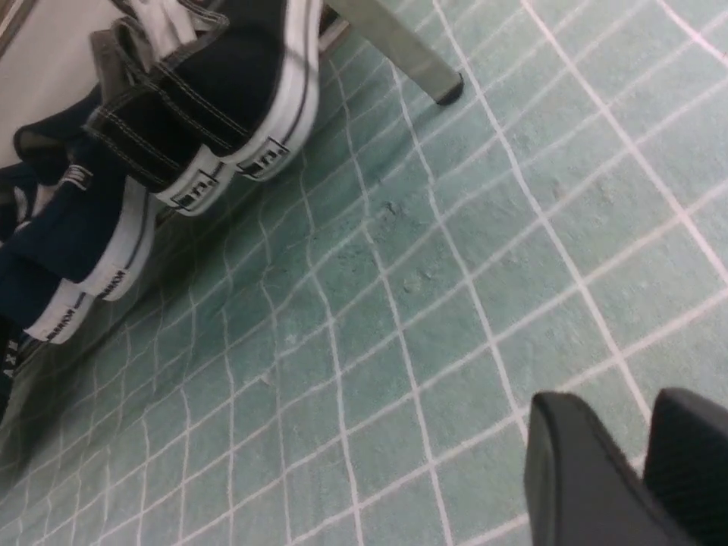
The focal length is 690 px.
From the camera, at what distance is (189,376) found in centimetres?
52.7

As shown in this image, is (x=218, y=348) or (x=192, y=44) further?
(x=218, y=348)

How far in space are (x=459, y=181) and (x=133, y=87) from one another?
0.652ft

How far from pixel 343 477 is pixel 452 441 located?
0.234 feet

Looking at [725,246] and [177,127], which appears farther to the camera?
[177,127]

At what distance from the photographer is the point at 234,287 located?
1.772ft

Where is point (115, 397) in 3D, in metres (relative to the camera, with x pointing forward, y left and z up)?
(0.613, 0.224, -0.113)

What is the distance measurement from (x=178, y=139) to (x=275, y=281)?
12.6cm

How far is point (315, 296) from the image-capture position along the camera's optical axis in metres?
0.452

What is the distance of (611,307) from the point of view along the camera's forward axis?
0.290 m

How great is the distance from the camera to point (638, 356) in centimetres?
27.2

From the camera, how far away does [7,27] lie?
446 millimetres

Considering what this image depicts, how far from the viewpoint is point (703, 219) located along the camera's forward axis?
277 millimetres

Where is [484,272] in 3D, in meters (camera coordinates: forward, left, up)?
(0.351, -0.061, 0.000)

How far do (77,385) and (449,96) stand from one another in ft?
1.585

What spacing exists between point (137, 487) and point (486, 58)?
0.392m

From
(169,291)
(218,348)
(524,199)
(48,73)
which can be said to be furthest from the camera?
(48,73)

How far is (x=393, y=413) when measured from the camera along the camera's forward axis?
1.161ft

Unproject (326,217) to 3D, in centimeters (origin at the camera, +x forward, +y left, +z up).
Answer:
(49.0, 2.7, 4.0)

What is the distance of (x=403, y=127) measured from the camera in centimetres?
47.2

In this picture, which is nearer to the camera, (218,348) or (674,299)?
(674,299)

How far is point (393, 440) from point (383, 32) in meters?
0.241

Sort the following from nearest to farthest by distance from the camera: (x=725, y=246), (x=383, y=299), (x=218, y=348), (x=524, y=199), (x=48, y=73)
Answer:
1. (x=725, y=246)
2. (x=524, y=199)
3. (x=383, y=299)
4. (x=218, y=348)
5. (x=48, y=73)
